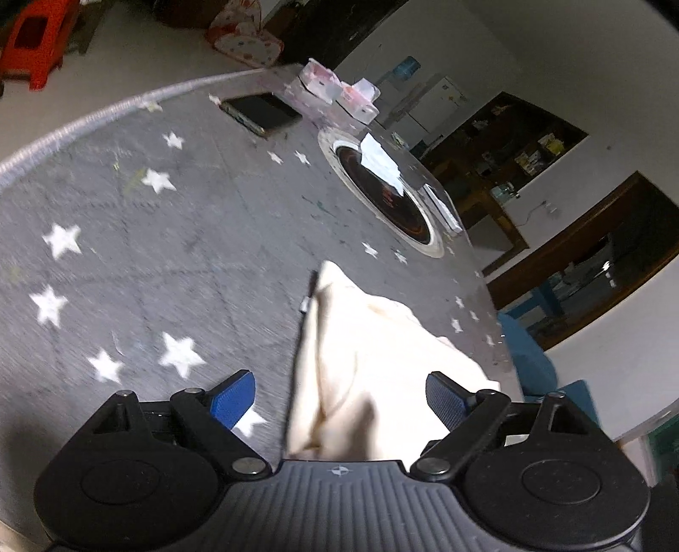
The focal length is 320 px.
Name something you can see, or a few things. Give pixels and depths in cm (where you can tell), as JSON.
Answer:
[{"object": "cream folded garment", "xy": [365, 361]}, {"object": "grey star-patterned tablecloth", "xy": [169, 254], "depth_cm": 16.8}, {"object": "black phone", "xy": [263, 113], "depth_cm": 35.4}, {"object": "round inset hotplate", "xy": [381, 195], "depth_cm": 51.6}]

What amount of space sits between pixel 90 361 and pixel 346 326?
0.520ft

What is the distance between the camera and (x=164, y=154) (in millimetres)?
206

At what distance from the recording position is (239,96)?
1.195ft

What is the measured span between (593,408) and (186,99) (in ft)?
6.66

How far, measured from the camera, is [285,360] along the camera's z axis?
0.19 m

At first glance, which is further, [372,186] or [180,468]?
[372,186]

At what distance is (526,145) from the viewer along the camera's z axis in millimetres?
2913

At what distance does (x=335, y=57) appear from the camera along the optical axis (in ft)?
11.60

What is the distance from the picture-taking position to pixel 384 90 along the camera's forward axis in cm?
386.0

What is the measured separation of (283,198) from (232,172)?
5.6 cm

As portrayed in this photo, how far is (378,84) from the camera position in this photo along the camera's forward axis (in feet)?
12.55

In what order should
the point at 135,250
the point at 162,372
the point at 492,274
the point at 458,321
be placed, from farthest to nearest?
1. the point at 492,274
2. the point at 458,321
3. the point at 135,250
4. the point at 162,372

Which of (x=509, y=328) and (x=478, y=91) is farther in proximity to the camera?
(x=478, y=91)

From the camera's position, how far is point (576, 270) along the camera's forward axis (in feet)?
9.82

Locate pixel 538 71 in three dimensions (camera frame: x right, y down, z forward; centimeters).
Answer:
(293.0, -337.3, 306.6)

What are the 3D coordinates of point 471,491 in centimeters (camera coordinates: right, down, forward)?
(2.4, 3.6, 4.8)

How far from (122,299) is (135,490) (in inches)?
4.76
